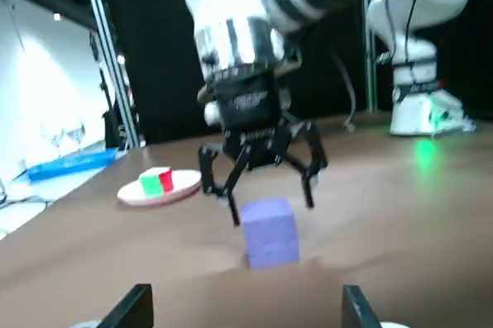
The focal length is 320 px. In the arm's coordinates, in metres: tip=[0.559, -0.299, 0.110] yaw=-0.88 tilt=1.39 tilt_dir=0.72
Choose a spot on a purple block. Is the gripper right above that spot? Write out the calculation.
Purple block: pixel (271, 231)
Where the gripper would land: below the picture
Offset right in the picture ≈ 0.000 m
Offset up in the picture ≈ 0.195 m
Picture right, in the arm's axes = (cos(yaw), sin(yaw)) = (cos(-0.88), sin(-0.88)) = (0.637, -0.771)
Picture up, in the arm's axes = (-sin(yaw), cos(yaw)) = (0.771, 0.637)
Move = offset right × picture right + offset up × picture up = 0.000 × (0.637, -0.771) + 0.195 × (0.771, 0.637) = (0.150, 0.124) m
New position = tip + move = (0.559, -0.299) + (0.150, 0.124) = (0.709, -0.175) m
Length of the move = √(0.150² + 0.124²) = 0.195 m
Lined up (within 0.02 m)? 0.195 ≥ 0.02, so no
